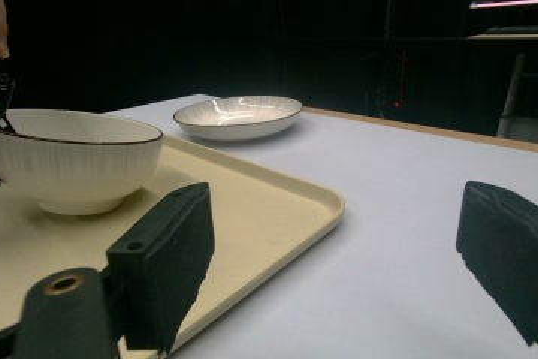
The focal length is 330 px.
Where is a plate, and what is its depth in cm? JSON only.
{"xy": [238, 115], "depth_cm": 51.2}
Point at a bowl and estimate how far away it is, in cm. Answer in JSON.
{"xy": [72, 169], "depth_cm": 21.7}
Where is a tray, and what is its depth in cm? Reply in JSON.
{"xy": [251, 202], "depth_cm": 26.8}
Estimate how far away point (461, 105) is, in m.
1.662
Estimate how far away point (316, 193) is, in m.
0.266
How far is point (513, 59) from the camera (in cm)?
146.4
